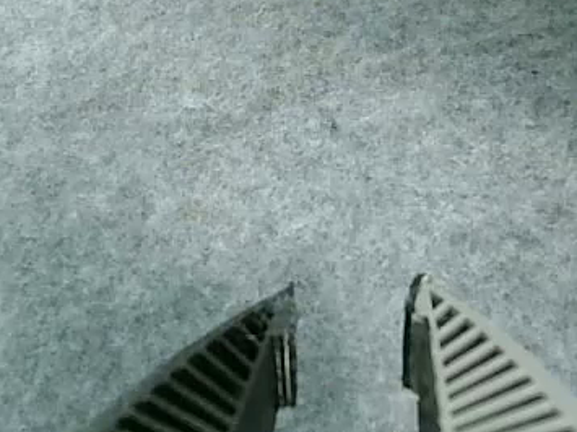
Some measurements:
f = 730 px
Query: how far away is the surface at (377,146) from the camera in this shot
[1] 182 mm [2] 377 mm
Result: [1] 182 mm
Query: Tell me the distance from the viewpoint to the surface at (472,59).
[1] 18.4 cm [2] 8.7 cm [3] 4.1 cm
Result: [1] 18.4 cm
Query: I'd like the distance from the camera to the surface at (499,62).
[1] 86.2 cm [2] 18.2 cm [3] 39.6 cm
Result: [2] 18.2 cm
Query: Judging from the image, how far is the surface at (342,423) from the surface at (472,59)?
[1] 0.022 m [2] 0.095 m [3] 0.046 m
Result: [2] 0.095 m
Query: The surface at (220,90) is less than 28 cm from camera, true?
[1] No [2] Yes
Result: [2] Yes
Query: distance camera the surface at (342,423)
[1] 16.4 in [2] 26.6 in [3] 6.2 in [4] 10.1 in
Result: [3] 6.2 in
